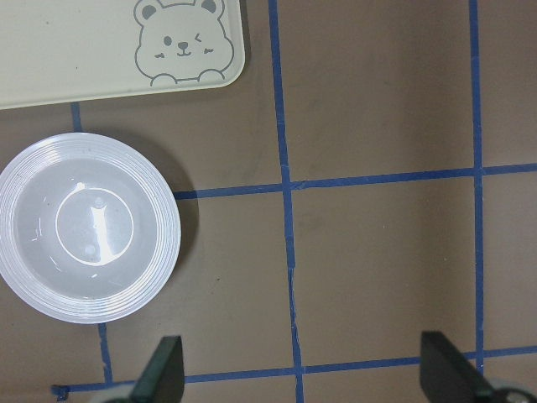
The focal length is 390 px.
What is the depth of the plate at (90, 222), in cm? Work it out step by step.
True size: about 22.4 cm
Opposite edges: (90, 133), (90, 322)
Apparent size = 322 - 133 = 189 px
Distance from the camera = focal length * true size / apparent size = 390 * 22.4 / 189 = 46.2 cm
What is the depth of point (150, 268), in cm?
46.9
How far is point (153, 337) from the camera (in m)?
0.497
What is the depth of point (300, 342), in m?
0.502
